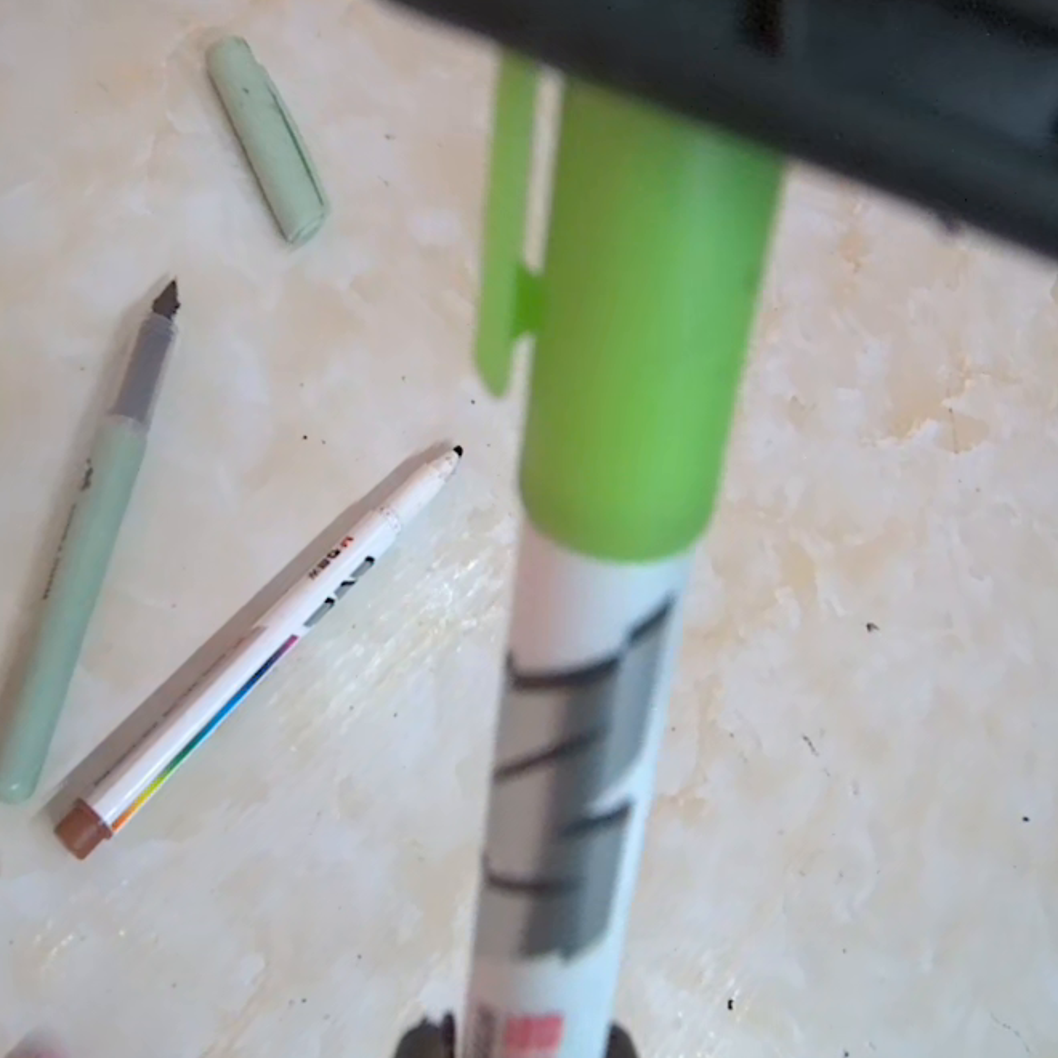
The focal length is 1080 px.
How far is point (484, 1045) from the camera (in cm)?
7.9
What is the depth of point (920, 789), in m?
0.326
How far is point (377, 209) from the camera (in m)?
0.318
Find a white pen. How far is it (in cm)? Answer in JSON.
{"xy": [117, 795], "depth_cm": 22.7}
